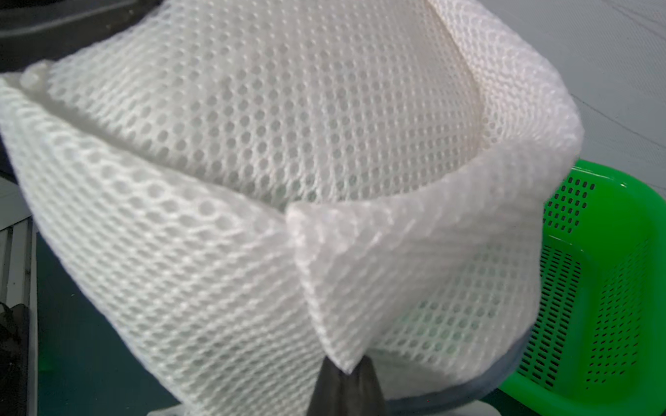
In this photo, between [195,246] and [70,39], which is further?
[70,39]

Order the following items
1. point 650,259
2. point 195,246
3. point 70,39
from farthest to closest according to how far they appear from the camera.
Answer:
point 650,259 → point 70,39 → point 195,246

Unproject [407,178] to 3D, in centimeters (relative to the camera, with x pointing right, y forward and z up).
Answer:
(2.1, 8.9, 0.8)

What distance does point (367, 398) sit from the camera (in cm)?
7.6

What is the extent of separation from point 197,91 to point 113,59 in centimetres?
2.6

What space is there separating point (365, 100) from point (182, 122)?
0.152 feet

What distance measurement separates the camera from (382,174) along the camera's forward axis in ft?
0.285

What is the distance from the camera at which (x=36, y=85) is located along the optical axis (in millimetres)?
81

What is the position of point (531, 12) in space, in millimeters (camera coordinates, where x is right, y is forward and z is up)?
(287, 455, 263)

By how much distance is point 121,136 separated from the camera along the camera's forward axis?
76 millimetres

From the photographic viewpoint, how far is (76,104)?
8.0 cm

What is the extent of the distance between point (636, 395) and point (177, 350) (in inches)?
11.79

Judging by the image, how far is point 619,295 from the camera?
32.7 centimetres

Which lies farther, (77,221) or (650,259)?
(650,259)

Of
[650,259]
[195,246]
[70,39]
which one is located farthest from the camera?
[650,259]

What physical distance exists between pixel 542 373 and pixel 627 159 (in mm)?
325

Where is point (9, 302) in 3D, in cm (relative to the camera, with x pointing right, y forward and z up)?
(-46.0, 49.5, -12.4)

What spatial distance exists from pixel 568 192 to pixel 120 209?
44.5cm

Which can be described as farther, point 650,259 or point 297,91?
point 650,259

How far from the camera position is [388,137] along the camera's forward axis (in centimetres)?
8.9

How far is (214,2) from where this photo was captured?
8.8 centimetres

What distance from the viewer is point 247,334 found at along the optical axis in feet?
0.265

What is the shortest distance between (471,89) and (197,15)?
0.090 metres
